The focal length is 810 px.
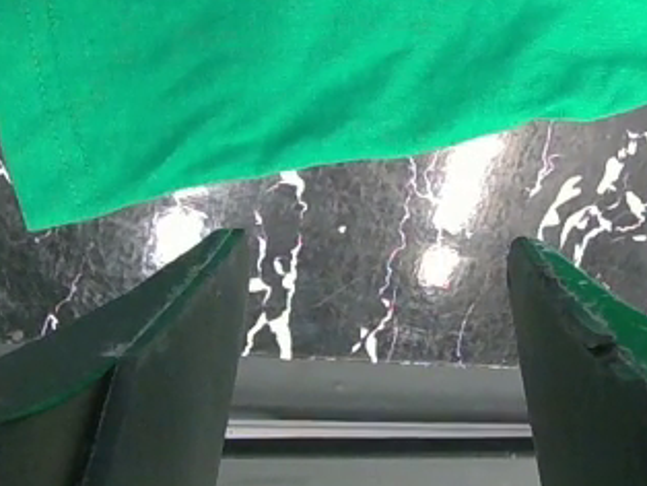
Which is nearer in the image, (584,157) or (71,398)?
(71,398)

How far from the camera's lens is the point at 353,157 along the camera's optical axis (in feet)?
0.843

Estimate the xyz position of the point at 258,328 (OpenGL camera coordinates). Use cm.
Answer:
(-2.2, -2.9, -28.4)

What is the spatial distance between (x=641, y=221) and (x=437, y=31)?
12.6 centimetres

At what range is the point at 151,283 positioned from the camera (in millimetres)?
119

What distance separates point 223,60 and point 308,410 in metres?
0.140

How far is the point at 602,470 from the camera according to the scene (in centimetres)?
9.3

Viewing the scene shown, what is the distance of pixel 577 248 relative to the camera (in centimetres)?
30.8

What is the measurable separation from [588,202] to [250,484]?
166 mm

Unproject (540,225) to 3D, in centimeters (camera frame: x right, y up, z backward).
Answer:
(8.2, 0.7, -29.8)

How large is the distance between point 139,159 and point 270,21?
5.6cm

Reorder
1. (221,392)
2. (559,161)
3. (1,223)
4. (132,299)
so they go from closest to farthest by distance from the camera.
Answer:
1. (132,299)
2. (221,392)
3. (1,223)
4. (559,161)

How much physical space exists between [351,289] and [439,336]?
0.147 ft

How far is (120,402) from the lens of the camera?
0.085 meters

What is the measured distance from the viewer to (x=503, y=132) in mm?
275

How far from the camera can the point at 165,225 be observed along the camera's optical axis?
0.839 feet

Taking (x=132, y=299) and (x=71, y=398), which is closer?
(x=71, y=398)

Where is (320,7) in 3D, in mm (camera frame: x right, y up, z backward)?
(-1, 70, -233)

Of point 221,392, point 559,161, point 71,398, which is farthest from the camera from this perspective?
point 559,161

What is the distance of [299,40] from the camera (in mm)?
237

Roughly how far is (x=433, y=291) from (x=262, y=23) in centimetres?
12.0

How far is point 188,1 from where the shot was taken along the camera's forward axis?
0.731 feet

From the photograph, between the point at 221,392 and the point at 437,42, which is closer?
the point at 221,392
